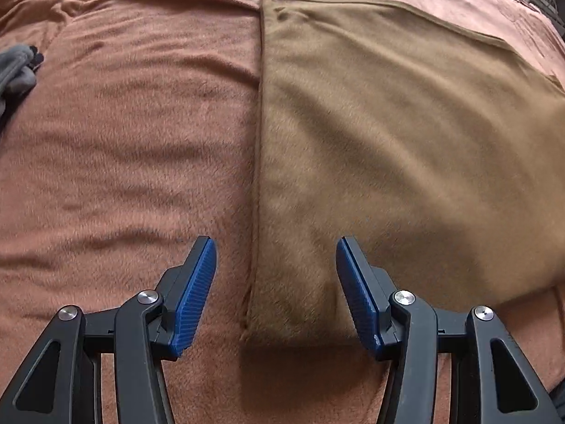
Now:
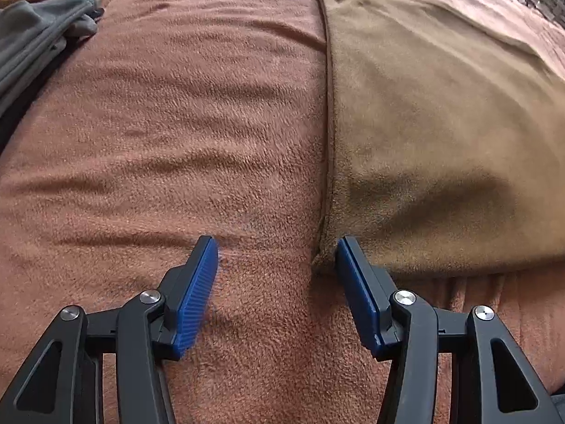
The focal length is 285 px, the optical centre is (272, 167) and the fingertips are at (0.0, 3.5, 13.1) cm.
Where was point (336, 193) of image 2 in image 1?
[260, 265]
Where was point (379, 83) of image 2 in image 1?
[316, 121]
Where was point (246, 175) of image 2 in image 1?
[170, 250]
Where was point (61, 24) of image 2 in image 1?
out of view
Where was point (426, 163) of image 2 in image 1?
[366, 218]
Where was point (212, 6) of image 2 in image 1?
[146, 42]
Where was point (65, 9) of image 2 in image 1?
[1, 68]
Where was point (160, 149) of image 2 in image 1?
[92, 225]
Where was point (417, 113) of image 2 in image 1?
[360, 153]
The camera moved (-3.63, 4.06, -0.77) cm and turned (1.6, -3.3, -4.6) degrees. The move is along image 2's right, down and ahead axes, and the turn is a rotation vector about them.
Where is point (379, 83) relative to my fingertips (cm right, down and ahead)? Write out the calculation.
Same point in image 1: (316, 121)
Lens distortion: too large to triangulate
Depth ~ 18.8 cm
Right of the camera ~ 7.7 cm
Down from the camera ~ -6.0 cm
Offset = (right, down, depth) - fingertips = (7.7, -6.0, 18.8) - (0.0, 3.5, 13.1) = (7.7, -9.5, 5.7) cm
Between the fingers? no
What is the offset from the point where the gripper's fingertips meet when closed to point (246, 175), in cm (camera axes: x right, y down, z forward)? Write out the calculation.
Same point in image 1: (170, 250)
Lens distortion: too large to triangulate
Depth ~ 15.0 cm
Right of the camera = (x - centre x) * depth / focal length = (246 - 272) * 15.0 / 285 = -1.4 cm
Down from the camera = (y - centre y) * depth / focal length = (175 - 167) * 15.0 / 285 = 0.4 cm
Offset = (right, down, depth) - fingertips = (-1.4, 0.4, 15.0) - (0.0, 3.5, 13.1) = (-1.4, -3.1, 1.9) cm
Between the fingers? no
